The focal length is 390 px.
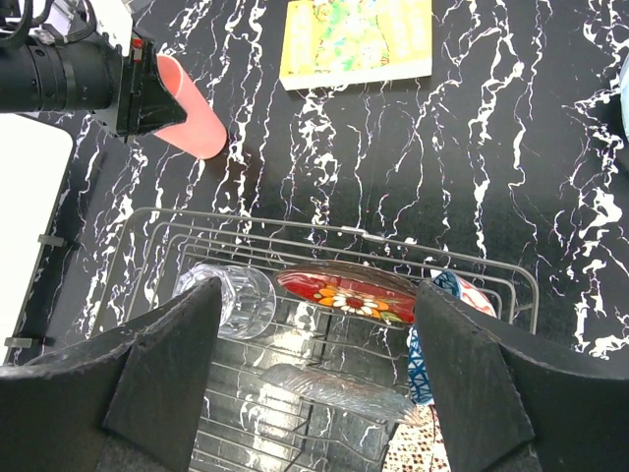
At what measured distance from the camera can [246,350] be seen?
464 mm

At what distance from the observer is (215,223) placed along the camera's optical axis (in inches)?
20.37

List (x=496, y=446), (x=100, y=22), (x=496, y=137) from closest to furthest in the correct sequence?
(x=496, y=446), (x=100, y=22), (x=496, y=137)

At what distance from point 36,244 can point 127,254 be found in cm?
13.5

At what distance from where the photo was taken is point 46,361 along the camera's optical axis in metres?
0.077

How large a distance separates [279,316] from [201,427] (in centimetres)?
16.1

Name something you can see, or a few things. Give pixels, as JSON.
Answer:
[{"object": "red bowl", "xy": [345, 293]}]

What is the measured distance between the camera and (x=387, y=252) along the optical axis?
0.449 meters

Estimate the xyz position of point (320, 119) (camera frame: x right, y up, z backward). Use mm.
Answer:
(3, 161, -514)

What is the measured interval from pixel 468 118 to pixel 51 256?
61.4 centimetres

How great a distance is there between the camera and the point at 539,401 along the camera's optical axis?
0.209ft

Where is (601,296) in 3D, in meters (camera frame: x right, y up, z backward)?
(0.286, -0.057, -0.383)

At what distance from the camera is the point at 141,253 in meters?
0.536

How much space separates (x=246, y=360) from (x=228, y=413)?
0.064 meters

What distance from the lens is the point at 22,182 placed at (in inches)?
21.35

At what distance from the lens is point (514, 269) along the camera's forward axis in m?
0.407

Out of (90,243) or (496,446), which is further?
(90,243)

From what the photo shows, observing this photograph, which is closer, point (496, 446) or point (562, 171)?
point (496, 446)
